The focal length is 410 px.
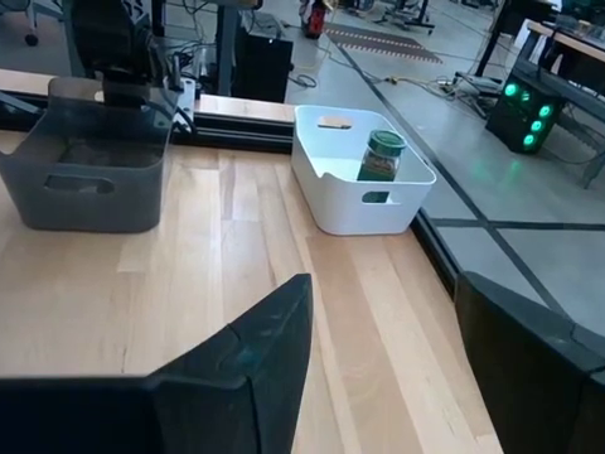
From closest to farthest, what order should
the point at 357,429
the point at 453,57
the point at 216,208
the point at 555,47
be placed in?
the point at 357,429 < the point at 216,208 < the point at 555,47 < the point at 453,57

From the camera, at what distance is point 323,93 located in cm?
339.1

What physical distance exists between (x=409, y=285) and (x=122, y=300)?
280 mm

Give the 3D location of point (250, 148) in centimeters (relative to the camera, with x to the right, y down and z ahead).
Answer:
(-7.5, -11.6, 61.5)

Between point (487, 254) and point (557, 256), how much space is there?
1.551 feet

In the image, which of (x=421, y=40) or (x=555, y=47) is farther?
(x=421, y=40)

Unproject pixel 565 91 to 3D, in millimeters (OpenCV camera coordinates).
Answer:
(2048, -1059, 3013)

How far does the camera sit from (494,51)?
4.577 metres

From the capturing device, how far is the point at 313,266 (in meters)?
0.440

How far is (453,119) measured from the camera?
356.6 cm

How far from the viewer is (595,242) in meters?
2.297

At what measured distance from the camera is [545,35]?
3.138m

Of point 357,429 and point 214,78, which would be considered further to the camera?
point 214,78

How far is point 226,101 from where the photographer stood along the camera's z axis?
28.75 inches

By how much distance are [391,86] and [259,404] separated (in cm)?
419.5

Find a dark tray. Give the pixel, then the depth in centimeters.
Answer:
[97, 177], 38.1 centimeters

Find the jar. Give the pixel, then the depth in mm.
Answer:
(381, 154), 456 mm

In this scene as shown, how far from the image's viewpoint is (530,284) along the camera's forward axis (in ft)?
6.139

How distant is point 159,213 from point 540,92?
11.256 feet
